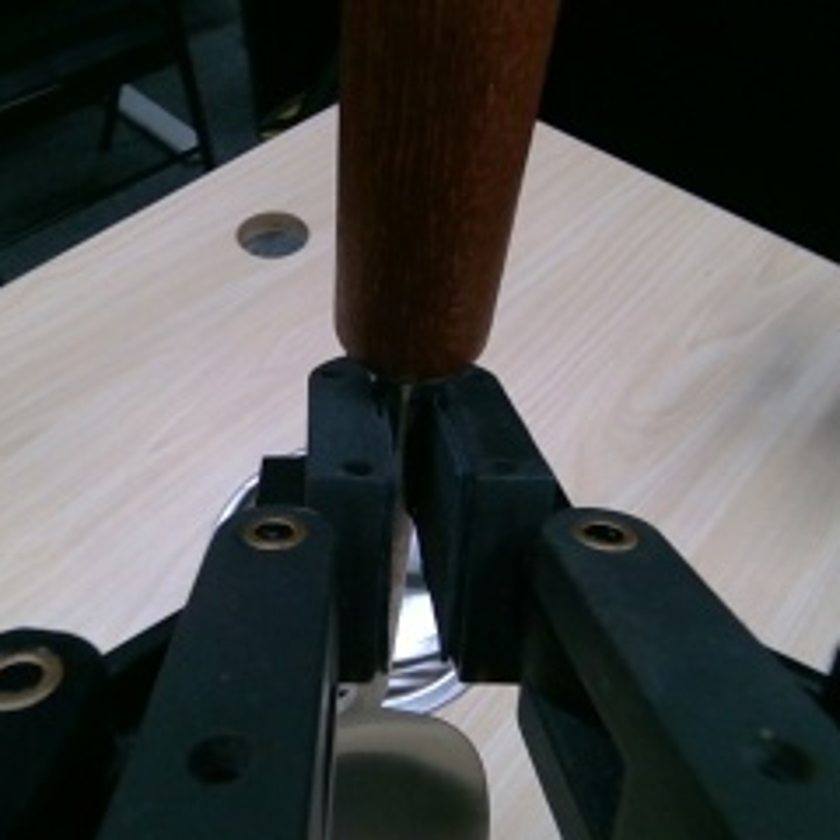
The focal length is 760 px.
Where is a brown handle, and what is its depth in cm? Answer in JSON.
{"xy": [442, 57], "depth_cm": 7.1}
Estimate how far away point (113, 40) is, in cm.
111.3
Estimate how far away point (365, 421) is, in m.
0.092
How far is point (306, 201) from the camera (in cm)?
54.4
